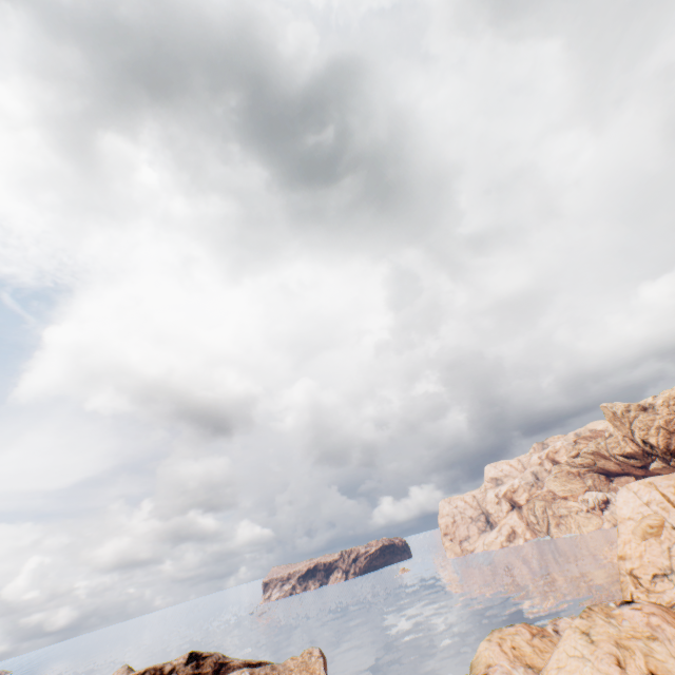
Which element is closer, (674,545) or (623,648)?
(623,648)

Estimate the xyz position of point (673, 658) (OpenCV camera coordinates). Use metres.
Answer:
(19.00, 18.17, 19.09)

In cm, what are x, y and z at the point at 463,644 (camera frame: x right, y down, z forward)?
(2556, 6234, 6844)

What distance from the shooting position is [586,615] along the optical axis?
23047 millimetres

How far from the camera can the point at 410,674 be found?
62.1 m

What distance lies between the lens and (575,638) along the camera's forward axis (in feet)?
71.4

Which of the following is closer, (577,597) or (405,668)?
(405,668)

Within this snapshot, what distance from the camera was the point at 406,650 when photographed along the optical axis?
2904 inches

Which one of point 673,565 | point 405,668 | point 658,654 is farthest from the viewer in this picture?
point 405,668

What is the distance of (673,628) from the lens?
20578 mm

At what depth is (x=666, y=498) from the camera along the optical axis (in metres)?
61.7

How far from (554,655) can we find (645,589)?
61.7 meters

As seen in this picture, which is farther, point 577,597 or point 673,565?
point 577,597

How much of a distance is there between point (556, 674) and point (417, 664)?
201 ft

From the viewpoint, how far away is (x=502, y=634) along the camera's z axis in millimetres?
42344

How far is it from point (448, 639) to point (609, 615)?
69364 mm

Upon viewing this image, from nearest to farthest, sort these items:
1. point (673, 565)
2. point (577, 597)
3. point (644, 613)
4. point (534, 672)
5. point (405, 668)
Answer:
point (644, 613)
point (534, 672)
point (673, 565)
point (405, 668)
point (577, 597)

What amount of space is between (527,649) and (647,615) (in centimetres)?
2601

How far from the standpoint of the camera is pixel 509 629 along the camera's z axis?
4350cm

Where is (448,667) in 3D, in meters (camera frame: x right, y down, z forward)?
(20.08, 59.48, 60.91)

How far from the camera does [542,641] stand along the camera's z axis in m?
40.7

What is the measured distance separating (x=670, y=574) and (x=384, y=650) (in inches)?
2324

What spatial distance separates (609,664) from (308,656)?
203ft
